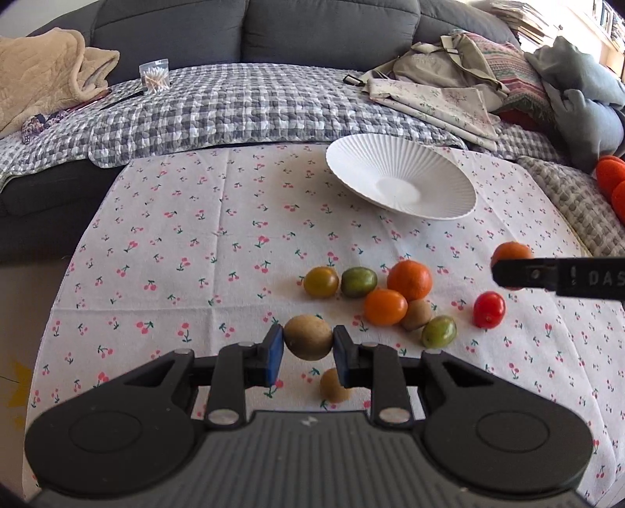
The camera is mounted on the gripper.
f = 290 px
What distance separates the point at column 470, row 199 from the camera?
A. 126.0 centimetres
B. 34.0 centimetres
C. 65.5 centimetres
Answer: B
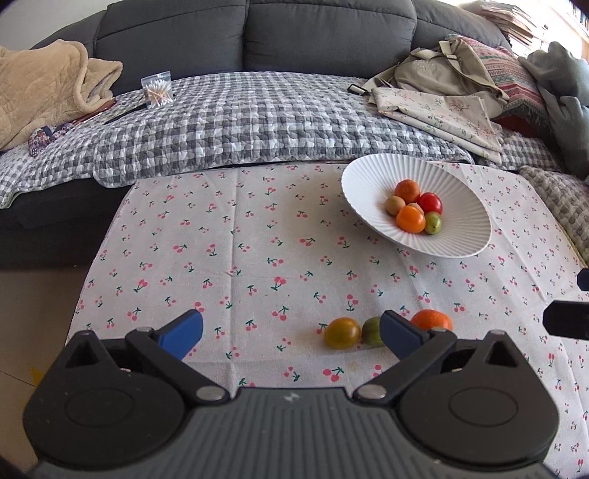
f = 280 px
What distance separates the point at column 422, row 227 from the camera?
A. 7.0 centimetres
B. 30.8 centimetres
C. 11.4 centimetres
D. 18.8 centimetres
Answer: B
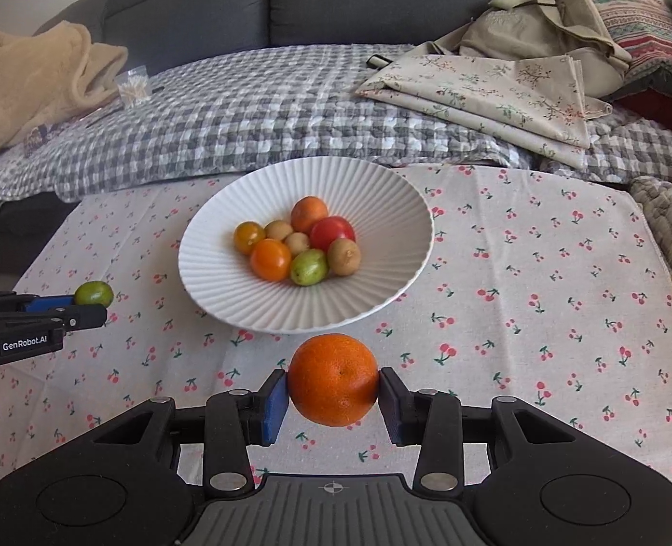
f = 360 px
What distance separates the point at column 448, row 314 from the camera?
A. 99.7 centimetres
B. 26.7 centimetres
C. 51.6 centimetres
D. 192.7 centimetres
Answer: B
